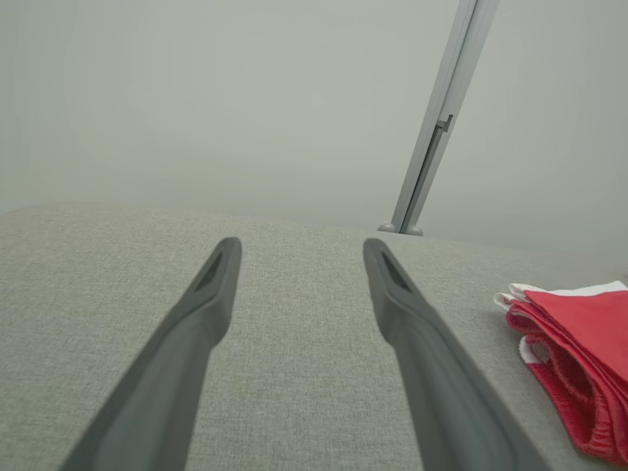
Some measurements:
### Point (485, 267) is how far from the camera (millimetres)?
406

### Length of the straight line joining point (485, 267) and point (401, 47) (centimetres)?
43.3

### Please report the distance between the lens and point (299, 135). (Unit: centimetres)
66.2

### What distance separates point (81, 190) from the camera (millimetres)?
723

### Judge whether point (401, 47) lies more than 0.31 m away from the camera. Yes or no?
Yes.

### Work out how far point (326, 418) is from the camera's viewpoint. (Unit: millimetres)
205

